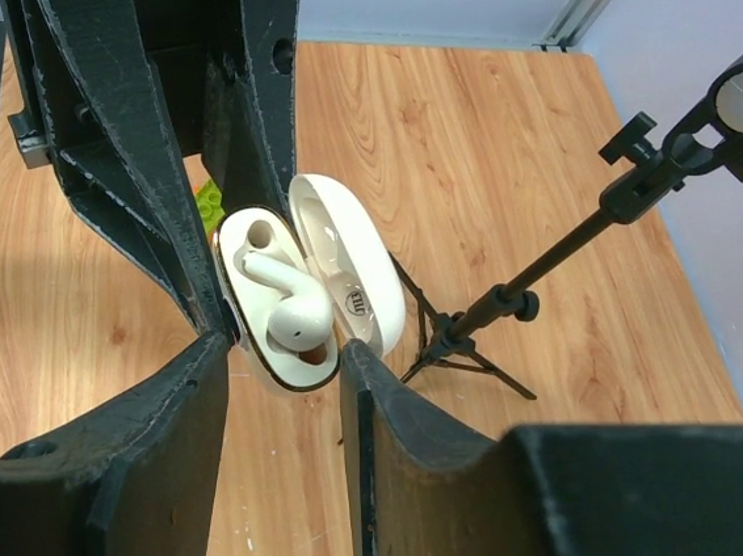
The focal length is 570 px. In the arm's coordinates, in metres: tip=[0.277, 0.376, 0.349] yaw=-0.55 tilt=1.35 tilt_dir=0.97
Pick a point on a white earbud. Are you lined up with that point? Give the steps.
White earbud: at (301, 320)
Where the gripper would land if lowered vertically: (283, 346)
Offset right in the image ≈ 0.002 m
Offset up in the image ≈ 0.002 m
Image right, in the arm's axes = (cos(yaw), sin(yaw)) = (cos(-0.55), sin(-0.55)) = (0.853, -0.523)
Image up, in the arm's axes = (-sin(yaw), cos(yaw)) = (0.523, 0.853)
Move = offset right * image right + offset up * image up = 0.002 * (0.853, -0.523) + 0.002 * (0.523, 0.853) = (0.003, 0.001) m
Goal = tip + move = (0.277, 0.376) + (0.003, 0.001) = (0.280, 0.377) m
Distance to move = sqrt(0.003^2 + 0.001^2) = 0.003 m
Lined up (within 0.02 m)? 0.003 < 0.02, so yes
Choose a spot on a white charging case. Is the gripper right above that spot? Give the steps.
White charging case: at (336, 249)
Where the gripper would land if lowered vertically: (283, 346)
Offset right in the image ≈ 0.011 m
Offset up in the image ≈ 0.021 m
Image right, in the arm's axes = (cos(yaw), sin(yaw)) = (cos(-0.55), sin(-0.55)) = (0.853, -0.523)
Image up, in the arm's axes = (-sin(yaw), cos(yaw)) = (0.523, 0.853)
Move = offset right * image right + offset up * image up = 0.011 * (0.853, -0.523) + 0.021 * (0.523, 0.853) = (0.020, 0.012) m
Goal = tip + move = (0.277, 0.376) + (0.020, 0.012) = (0.297, 0.388) m
Distance to move = sqrt(0.020^2 + 0.012^2) = 0.023 m
Lined up (within 0.02 m)? 0.023 >= 0.02, so no
